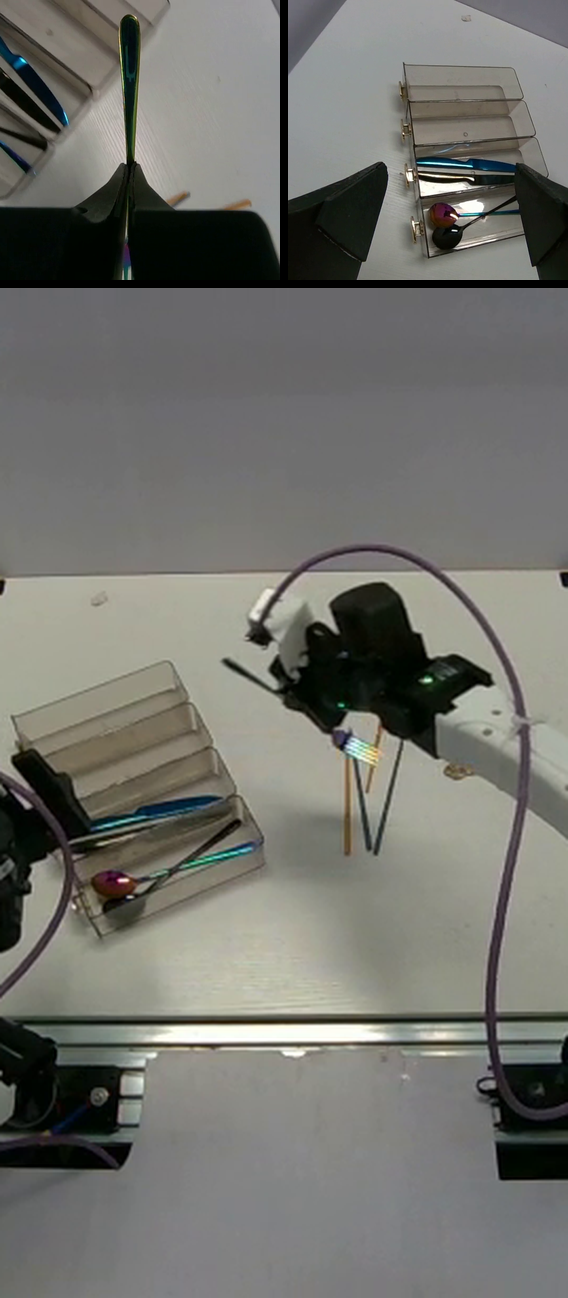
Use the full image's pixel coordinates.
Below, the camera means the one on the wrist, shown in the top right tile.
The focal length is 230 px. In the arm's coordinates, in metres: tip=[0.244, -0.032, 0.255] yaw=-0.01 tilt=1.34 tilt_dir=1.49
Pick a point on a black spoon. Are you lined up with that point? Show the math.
Black spoon: pixel (446, 238)
Spot straight below the gripper: (411, 217)
Offset right in the image ~ 0.052 m
Offset up in the image ~ -0.030 m
Image right, in the arm's axes = (cos(yaw), sin(yaw)) = (cos(-0.01), sin(-0.01)) = (1.000, -0.010)
Image up, in the arm's axes = (-sin(yaw), cos(yaw)) = (0.010, 1.000)
Move = offset right * image right + offset up * image up = 0.052 * (1.000, -0.010) + (-0.030) * (0.010, 1.000) = (0.052, -0.031) m
New position = tip + move = (0.244, -0.032) + (0.052, -0.031) = (0.296, -0.063) m
Distance to move = sqrt(0.052**2 + (-0.031)**2) = 0.061 m
Lined up (within 0.02 m)? 0.061 >= 0.02, so no
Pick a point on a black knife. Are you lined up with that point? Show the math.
Black knife: pixel (451, 176)
Spot straight below the gripper: (411, 217)
Offset right in the image ~ 0.063 m
Offset up in the image ~ 0.073 m
Image right, in the arm's axes = (cos(yaw), sin(yaw)) = (cos(-0.01), sin(-0.01)) = (1.000, -0.010)
Image up, in the arm's axes = (-sin(yaw), cos(yaw)) = (0.010, 1.000)
Move = offset right * image right + offset up * image up = 0.063 * (1.000, -0.010) + 0.073 * (0.010, 1.000) = (0.064, 0.072) m
New position = tip + move = (0.244, -0.032) + (0.064, 0.072) = (0.308, 0.040) m
Distance to move = sqrt(0.064**2 + 0.072**2) = 0.096 m
Lined up (within 0.02 m)? 0.096 >= 0.02, so no
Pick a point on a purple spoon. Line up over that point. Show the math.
Purple spoon: pixel (443, 214)
Spot straight below the gripper: (411, 217)
Offset right in the image ~ 0.046 m
Offset up in the image ~ 0.003 m
Image right, in the arm's axes = (cos(yaw), sin(yaw)) = (cos(-0.01), sin(-0.01)) = (1.000, -0.010)
Image up, in the arm's axes = (-sin(yaw), cos(yaw)) = (0.010, 1.000)
Move = offset right * image right + offset up * image up = 0.046 * (1.000, -0.010) + 0.003 * (0.010, 1.000) = (0.046, 0.003) m
New position = tip + move = (0.244, -0.032) + (0.046, 0.003) = (0.290, -0.029) m
Distance to move = sqrt(0.046**2 + 0.003**2) = 0.046 m
Lined up already (within 0.02 m)? 0.046 >= 0.02, so no
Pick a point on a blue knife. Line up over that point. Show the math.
Blue knife: pixel (468, 164)
Spot straight below the gripper: (411, 217)
Offset right in the image ~ 0.095 m
Offset up in the image ~ 0.099 m
Image right, in the arm's axes = (cos(yaw), sin(yaw)) = (cos(-0.01), sin(-0.01)) = (1.000, -0.010)
Image up, in the arm's axes = (-sin(yaw), cos(yaw)) = (0.010, 1.000)
Move = offset right * image right + offset up * image up = 0.095 * (1.000, -0.010) + 0.099 * (0.010, 1.000) = (0.096, 0.098) m
New position = tip + move = (0.244, -0.032) + (0.096, 0.098) = (0.340, 0.066) m
Distance to move = sqrt(0.096**2 + 0.098**2) = 0.137 m
Lined up already (within 0.02 m)? 0.137 >= 0.02, so no
